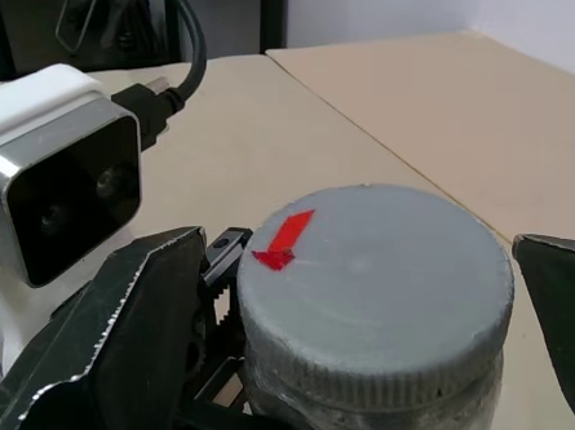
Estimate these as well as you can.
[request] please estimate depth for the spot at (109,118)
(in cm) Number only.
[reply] 13.7
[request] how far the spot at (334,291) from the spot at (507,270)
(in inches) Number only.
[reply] 1.2
